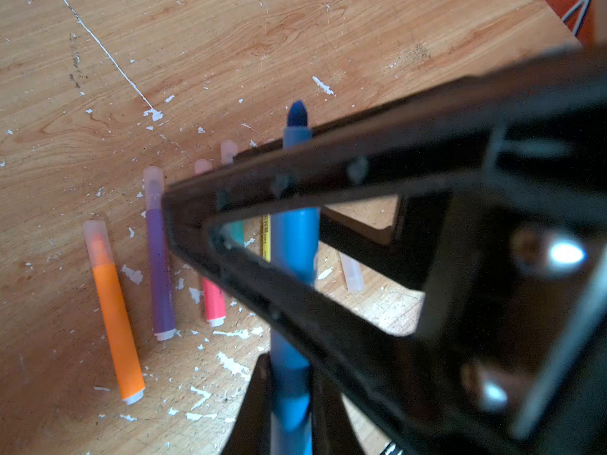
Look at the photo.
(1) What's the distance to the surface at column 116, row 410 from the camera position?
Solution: 19.0 cm
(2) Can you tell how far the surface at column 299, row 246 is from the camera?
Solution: 7.5 cm
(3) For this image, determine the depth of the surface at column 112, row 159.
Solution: 22.1 cm
